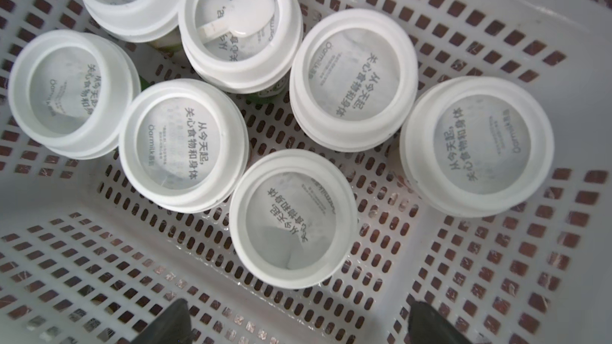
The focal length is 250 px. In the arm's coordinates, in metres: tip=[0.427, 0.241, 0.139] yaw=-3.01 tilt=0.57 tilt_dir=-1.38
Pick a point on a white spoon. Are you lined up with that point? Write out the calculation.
White spoon: at (250, 10)
Where the gripper would land: (301, 283)
Offset right in the picture ≈ -0.031 m
Offset up in the picture ≈ 0.140 m
Picture right, in the arm's axes = (cos(yaw), sin(yaw)) = (cos(-3.01), sin(-3.01)) = (-0.991, -0.131)
Picture up, in the arm's axes = (-sin(yaw), cos(yaw)) = (0.131, -0.991)
Move = offset right × picture right + offset up × picture up = -0.031 × (-0.991, -0.131) + 0.140 × (0.131, -0.991) = (0.049, -0.135) m
Target = tip + move = (0.427, 0.241) + (0.049, -0.135) = (0.476, 0.106) m
Distance to move = √(0.049² + (-0.135)²) = 0.144 m
Lined up (within 0.02 m)? 0.144 ≥ 0.02, so no
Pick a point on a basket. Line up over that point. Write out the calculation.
Basket: at (69, 259)
Where the gripper would land: (301, 283)
Offset right in the picture ≈ -0.161 m
Offset up in the picture ≈ 0.000 m
Picture right, in the arm's axes = (cos(yaw), sin(yaw)) = (cos(-3.01), sin(-3.01)) = (-0.991, -0.131)
Picture up, in the arm's axes = (-sin(yaw), cos(yaw)) = (0.131, -0.991)
Move = offset right × picture right + offset up × picture up = -0.161 × (-0.991, -0.131) + 0.000 × (0.131, -0.991) = (0.160, 0.021) m
Target = tip + move = (0.427, 0.241) + (0.160, 0.021) = (0.587, 0.262) m
Distance to move = √(0.160² + 0.021²) = 0.161 m
Lined up before moving (within 0.02 m)? 0.161 ≥ 0.02, so no
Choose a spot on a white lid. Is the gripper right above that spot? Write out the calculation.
White lid: at (293, 212)
Where the gripper would land: (301, 283)
Offset right in the picture ≈ -0.006 m
Offset up in the picture ≈ 0.033 m
Picture right, in the arm's axes = (cos(yaw), sin(yaw)) = (cos(-3.01), sin(-3.01)) = (-0.991, -0.131)
Picture up, in the arm's axes = (-sin(yaw), cos(yaw)) = (0.131, -0.991)
Move = offset right × picture right + offset up × picture up = -0.006 × (-0.991, -0.131) + 0.033 × (0.131, -0.991) = (0.010, -0.032) m
Target = tip + move = (0.427, 0.241) + (0.010, -0.032) = (0.437, 0.209) m
Distance to move = √(0.010² + (-0.032)²) = 0.034 m
Lined up (within 0.02 m)? 0.034 ≥ 0.02, so no
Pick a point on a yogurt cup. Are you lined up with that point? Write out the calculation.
Yogurt cup: at (74, 85)
Where the gripper would land: (301, 283)
Offset right in the picture ≈ -0.139 m
Offset up in the picture ≈ 0.102 m
Picture right, in the arm's axes = (cos(yaw), sin(yaw)) = (cos(-3.01), sin(-3.01)) = (-0.991, -0.131)
Picture up, in the arm's axes = (-sin(yaw), cos(yaw)) = (0.131, -0.991)
Move = offset right × picture right + offset up × picture up = -0.139 × (-0.991, -0.131) + 0.102 × (0.131, -0.991) = (0.151, -0.083) m
Target = tip + move = (0.427, 0.241) + (0.151, -0.083) = (0.578, 0.158) m
Distance to move = √(0.151² + (-0.083)²) = 0.172 m
Lined up (within 0.02 m)? 0.172 ≥ 0.02, so no
